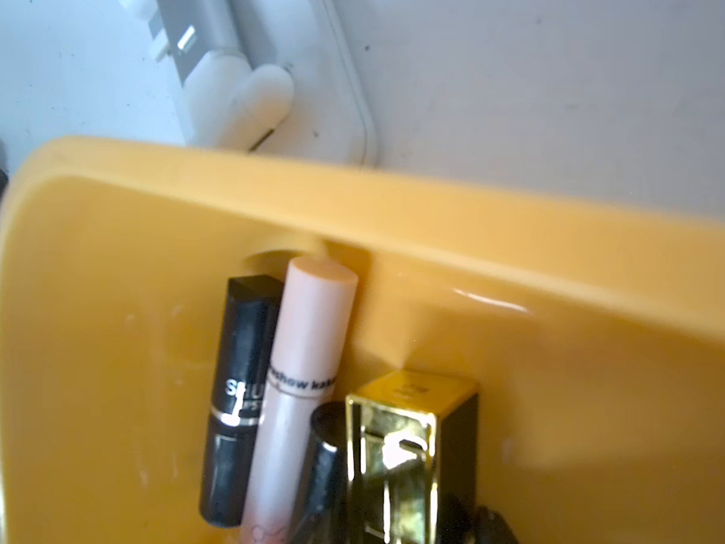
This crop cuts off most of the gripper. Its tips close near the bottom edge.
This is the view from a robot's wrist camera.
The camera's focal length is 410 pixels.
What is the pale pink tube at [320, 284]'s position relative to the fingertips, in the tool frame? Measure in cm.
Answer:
1.9 centimetres left; 4.6 centimetres up; 3.0 centimetres forward.
